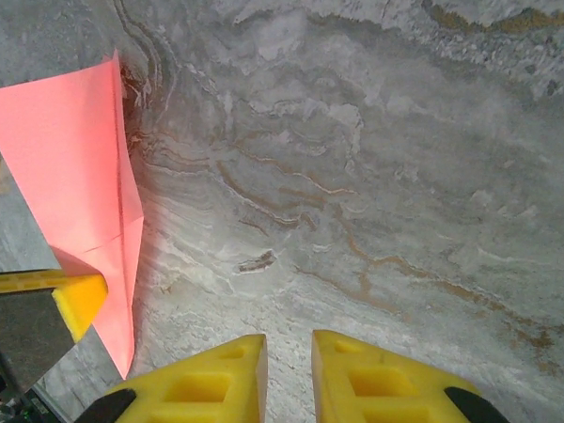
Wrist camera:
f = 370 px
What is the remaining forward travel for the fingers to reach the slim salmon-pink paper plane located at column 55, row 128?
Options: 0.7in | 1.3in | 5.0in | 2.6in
5.0in
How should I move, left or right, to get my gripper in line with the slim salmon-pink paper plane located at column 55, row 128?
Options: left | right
left
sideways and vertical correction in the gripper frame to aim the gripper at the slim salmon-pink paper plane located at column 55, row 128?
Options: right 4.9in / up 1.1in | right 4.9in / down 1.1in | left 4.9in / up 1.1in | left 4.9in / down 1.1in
left 4.9in / up 1.1in
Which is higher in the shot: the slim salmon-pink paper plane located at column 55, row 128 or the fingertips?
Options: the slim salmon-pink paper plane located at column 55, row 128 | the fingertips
the slim salmon-pink paper plane located at column 55, row 128
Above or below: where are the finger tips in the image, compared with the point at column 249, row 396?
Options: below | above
above
